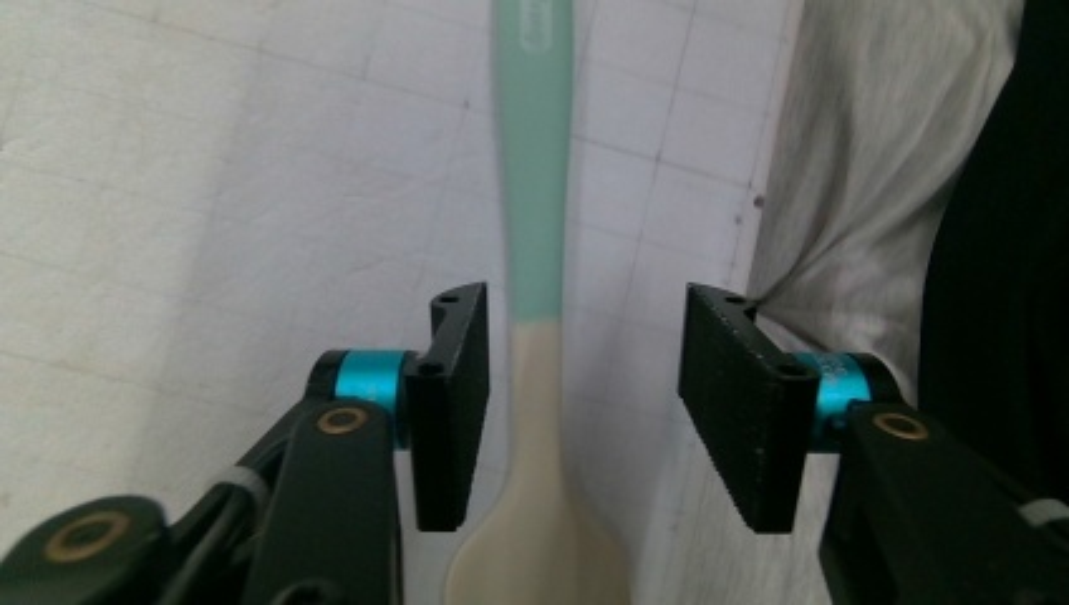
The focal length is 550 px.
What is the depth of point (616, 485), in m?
0.126
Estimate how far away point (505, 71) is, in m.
0.129
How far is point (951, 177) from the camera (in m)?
0.210
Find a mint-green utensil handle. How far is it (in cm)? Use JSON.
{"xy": [540, 44], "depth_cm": 13.0}
